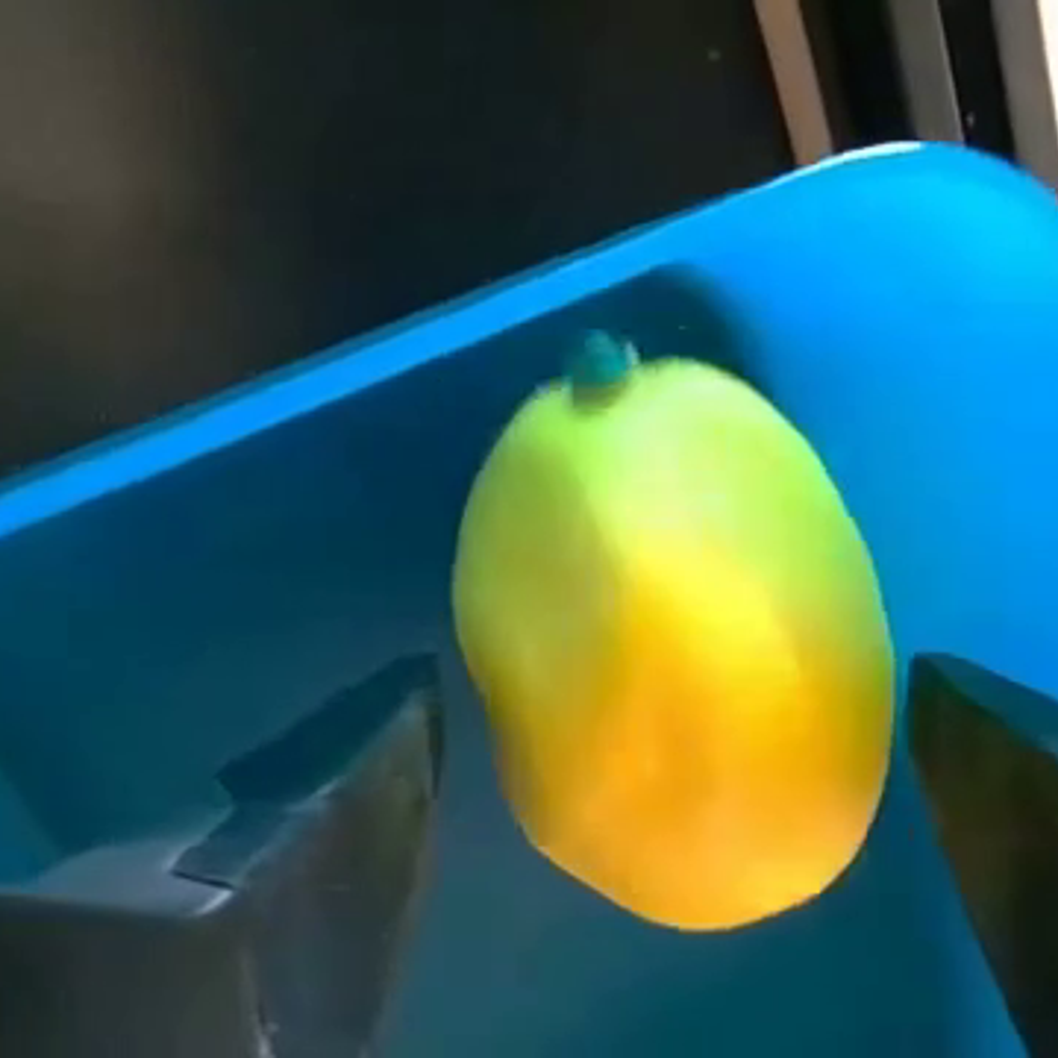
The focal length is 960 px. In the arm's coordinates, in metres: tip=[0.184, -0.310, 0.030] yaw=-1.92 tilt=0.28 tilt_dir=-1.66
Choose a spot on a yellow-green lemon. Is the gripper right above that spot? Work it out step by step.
Yellow-green lemon: pixel (671, 636)
Going straight down, the gripper lands at: (694, 695)
Error right in the image ≈ -0.008 m
Error up in the image ≈ 0.014 m
Image right, in the arm's axes = (cos(yaw), sin(yaw)) = (cos(-1.92), sin(-1.92)) = (-0.342, -0.940)
Image up, in the arm's axes = (-sin(yaw), cos(yaw)) = (0.940, -0.342)
Move = error right × image right + error up × image up = -0.008 × (-0.342, -0.940) + 0.014 × (0.940, -0.342) = (0.016, 0.003) m
New position = tip + move = (0.184, -0.310) + (0.016, 0.003) = (0.200, -0.307) m
Length of the move = √(0.016² + 0.003²) = 0.016 m
Lined up (within 0.02 m)? 0.016 < 0.02, so yes
